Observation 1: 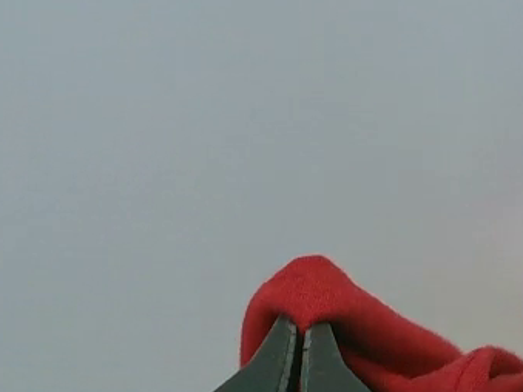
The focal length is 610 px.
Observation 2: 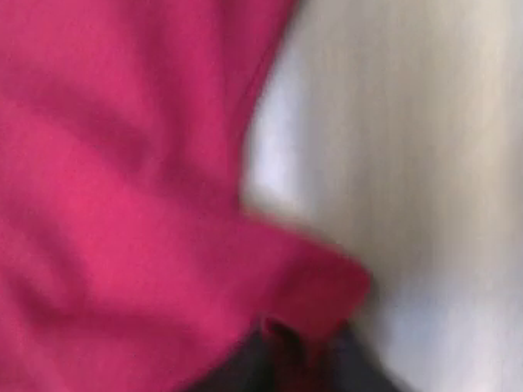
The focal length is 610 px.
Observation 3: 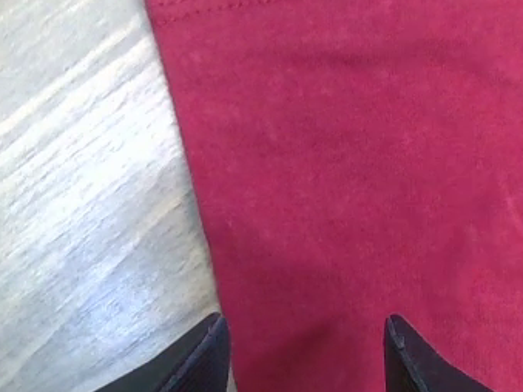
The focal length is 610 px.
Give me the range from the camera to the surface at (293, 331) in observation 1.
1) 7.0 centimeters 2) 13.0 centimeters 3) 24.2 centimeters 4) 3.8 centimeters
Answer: 2
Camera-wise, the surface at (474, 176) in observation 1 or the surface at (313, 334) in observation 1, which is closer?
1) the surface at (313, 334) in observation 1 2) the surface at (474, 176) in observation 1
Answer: 1
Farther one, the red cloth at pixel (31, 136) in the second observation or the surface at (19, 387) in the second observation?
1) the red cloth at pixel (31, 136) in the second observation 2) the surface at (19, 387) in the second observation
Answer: 2
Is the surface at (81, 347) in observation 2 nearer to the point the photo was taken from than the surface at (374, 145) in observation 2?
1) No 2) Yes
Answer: 1
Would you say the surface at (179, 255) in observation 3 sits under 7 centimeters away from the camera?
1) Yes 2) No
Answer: 2
